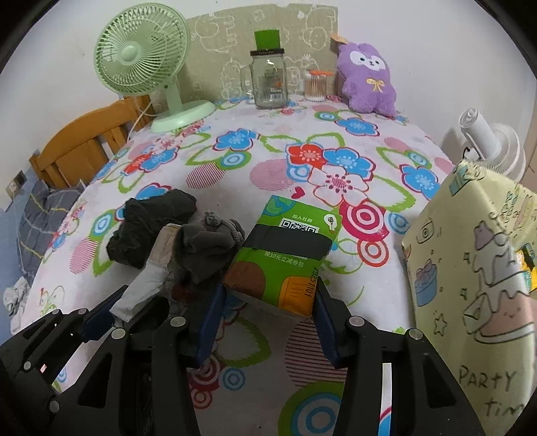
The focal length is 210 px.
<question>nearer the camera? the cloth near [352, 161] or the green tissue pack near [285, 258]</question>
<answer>The green tissue pack.</answer>
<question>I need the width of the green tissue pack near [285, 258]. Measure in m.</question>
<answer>Around 0.046m across.</answer>
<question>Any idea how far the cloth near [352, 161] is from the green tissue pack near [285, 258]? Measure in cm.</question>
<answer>approx 19.6cm</answer>
